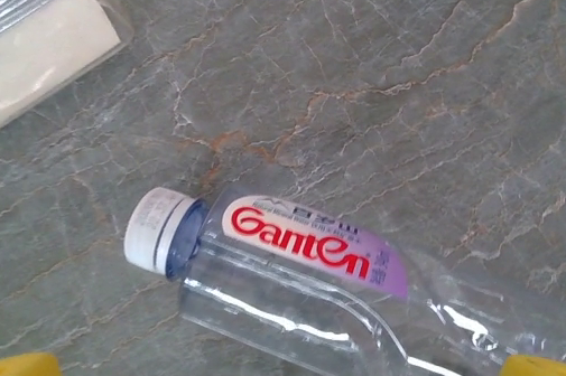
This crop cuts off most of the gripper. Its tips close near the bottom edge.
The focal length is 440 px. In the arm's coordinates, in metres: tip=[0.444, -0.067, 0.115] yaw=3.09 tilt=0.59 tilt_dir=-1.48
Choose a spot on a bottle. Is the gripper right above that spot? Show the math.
Bottle: pixel (279, 275)
Spot straight below the gripper: (294, 336)
Gap right in the image: about -0.004 m
Gap up in the image: about 0.020 m
Image right, in the arm's axes = (cos(yaw), sin(yaw)) = (cos(3.09), sin(3.09)) = (-0.999, 0.052)
Image up, in the arm's axes = (-sin(yaw), cos(yaw)) = (-0.052, -0.999)
Move = gap right * image right + gap up * image up = -0.004 * (-0.999, 0.052) + 0.020 * (-0.052, -0.999) = (0.003, -0.020) m
Goal = tip + move = (0.444, -0.067) + (0.003, -0.020) = (0.447, -0.087) m
Length of the move = sqrt(0.003^2 + (-0.020)^2) = 0.02022 m
Lined up (within 0.02 m)? 0.02022 >= 0.02, so no
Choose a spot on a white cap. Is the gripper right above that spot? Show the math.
White cap: pixel (155, 219)
Spot straight below the gripper: (294, 336)
Gap right in the image: about -0.049 m
Gap up in the image: about 0.040 m
Image right, in the arm's axes = (cos(yaw), sin(yaw)) = (cos(3.09), sin(3.09)) = (-0.999, 0.052)
Image up, in the arm's axes = (-sin(yaw), cos(yaw)) = (-0.052, -0.999)
Move = gap right * image right + gap up * image up = -0.049 * (-0.999, 0.052) + 0.040 * (-0.052, -0.999) = (0.047, -0.043) m
Goal = tip + move = (0.444, -0.067) + (0.047, -0.043) = (0.491, -0.110) m
Length of the move = sqrt(0.047^2 + (-0.043)^2) = 0.064 m
Lined up (within 0.02 m)? 0.064 >= 0.02, so no
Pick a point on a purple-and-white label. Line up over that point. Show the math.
Purple-and-white label: pixel (287, 229)
Spot straight below the gripper: (294, 336)
Gap right in the image: about -0.002 m
Gap up in the image: about 0.035 m
Image right, in the arm's axes = (cos(yaw), sin(yaw)) = (cos(3.09), sin(3.09)) = (-0.999, 0.052)
Image up, in the arm's axes = (-sin(yaw), cos(yaw)) = (-0.052, -0.999)
Move = gap right * image right + gap up * image up = -0.002 * (-0.999, 0.052) + 0.035 * (-0.052, -0.999) = (0.000, -0.035) m
Goal = tip + move = (0.444, -0.067) + (0.000, -0.035) = (0.444, -0.102) m
Length of the move = sqrt(0.000^2 + (-0.035)^2) = 0.035 m
Already lined up (within 0.02 m)? 0.035 >= 0.02, so no
